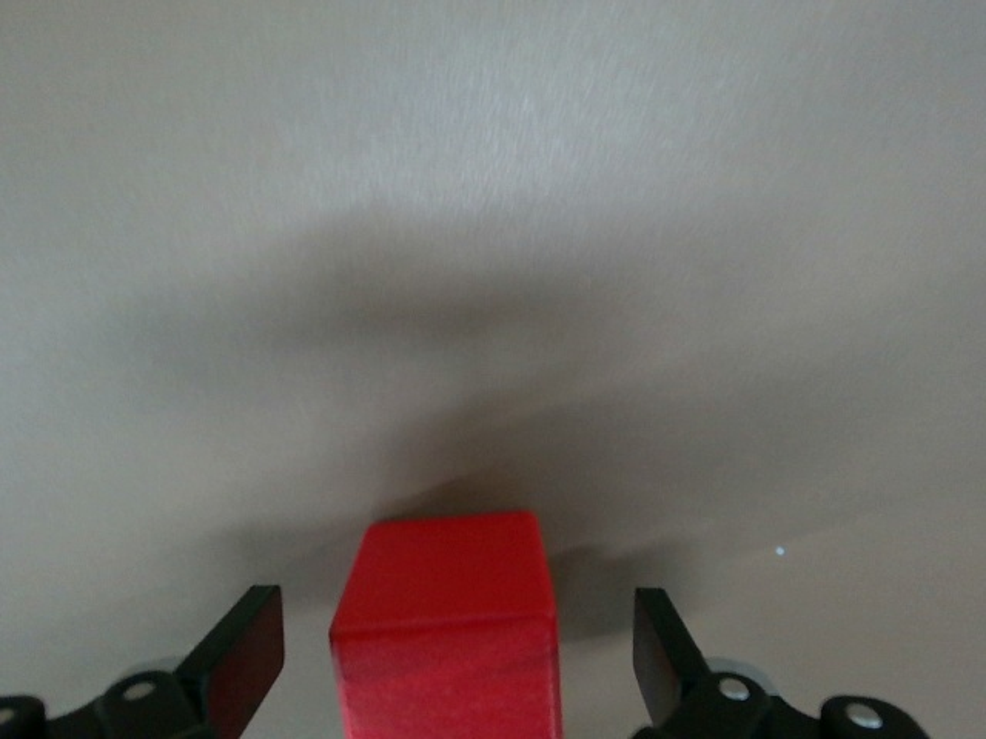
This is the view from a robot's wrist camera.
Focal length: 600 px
**How far am I from the red block at (444,624), measured at the fingertips? [m]**
0.041 m

